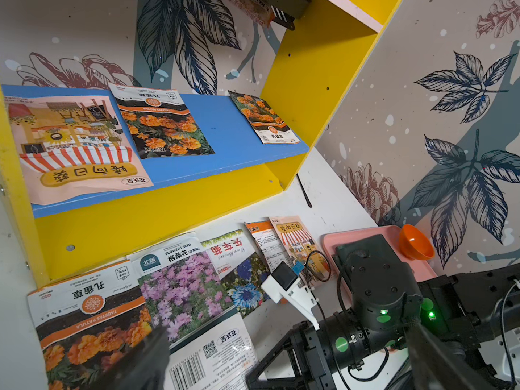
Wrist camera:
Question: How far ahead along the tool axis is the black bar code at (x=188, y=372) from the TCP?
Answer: 12.8 cm

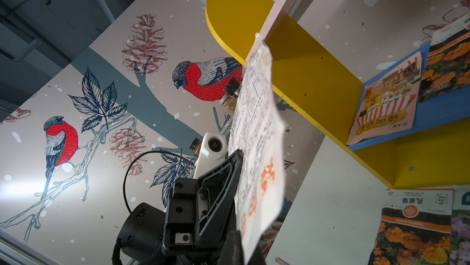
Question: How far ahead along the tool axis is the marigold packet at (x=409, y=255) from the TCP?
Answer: 12.1 cm

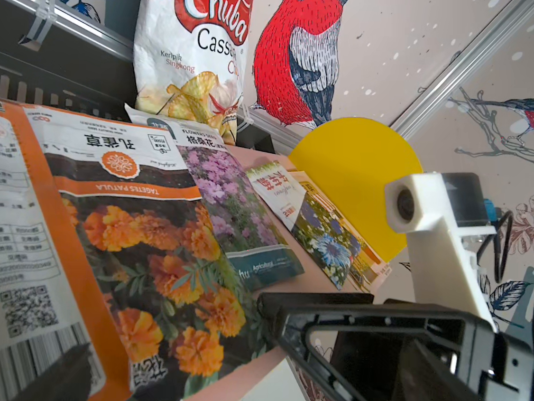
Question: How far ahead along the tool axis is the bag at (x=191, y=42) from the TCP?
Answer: 27.0 cm

